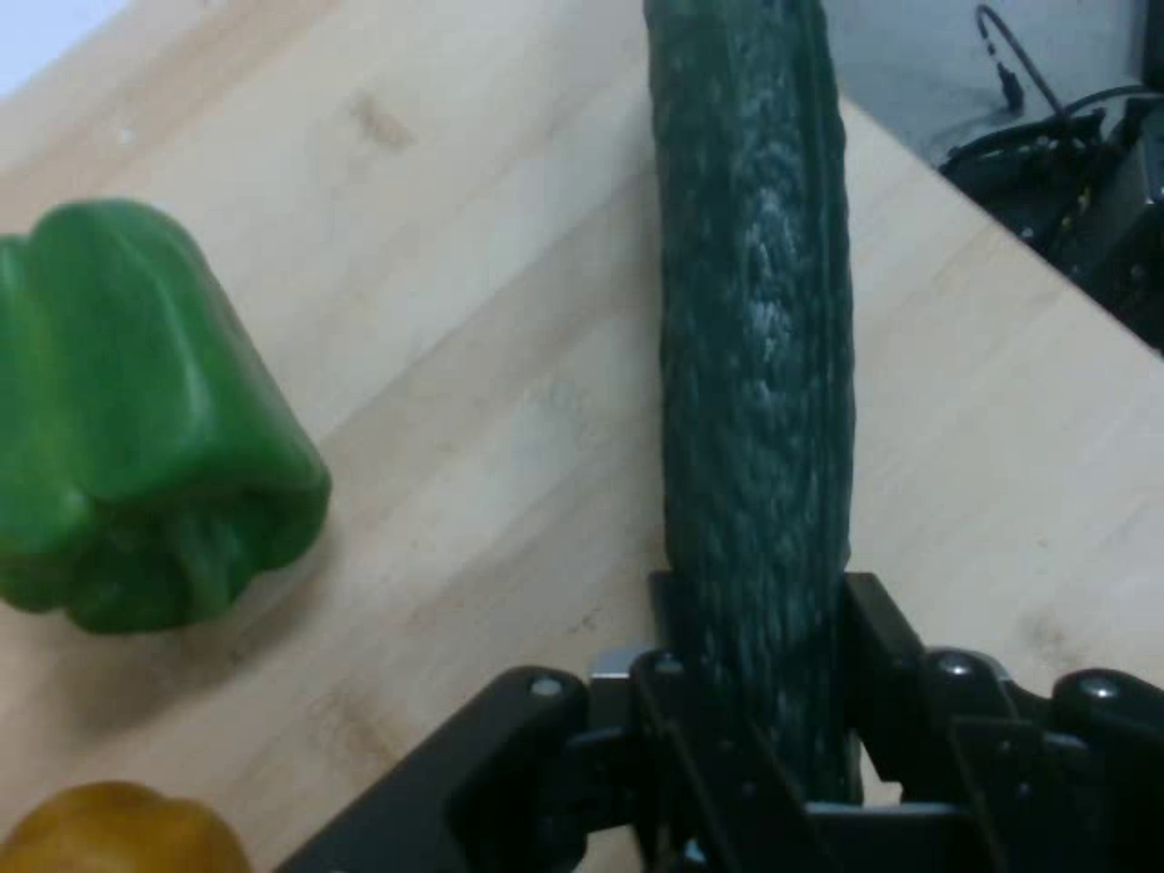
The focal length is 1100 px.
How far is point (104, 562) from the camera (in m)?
0.222
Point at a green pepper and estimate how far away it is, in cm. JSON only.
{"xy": [144, 428], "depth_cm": 20.3}
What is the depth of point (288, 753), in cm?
24.5
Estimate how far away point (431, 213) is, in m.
0.286
